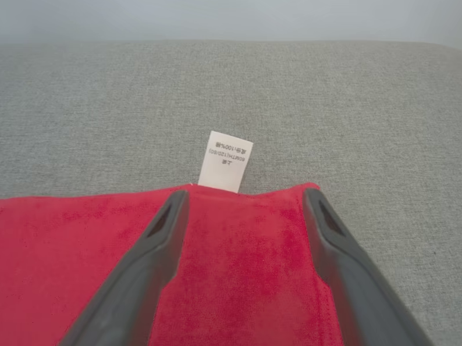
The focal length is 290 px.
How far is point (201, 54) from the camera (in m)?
0.266
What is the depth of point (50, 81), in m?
0.233
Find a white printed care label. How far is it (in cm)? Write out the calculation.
Location: (228, 149)
Opposite edges: (218, 188), (232, 137)
Size in pixels = √((232 - 218)² + (188 - 137)²) = 53 px
True size ≈ 3.2 cm
Distance from the camera = focal length × true size / size in pixels = 290 × 3.2 / 53 = 17.5 cm
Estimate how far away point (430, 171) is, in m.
0.208
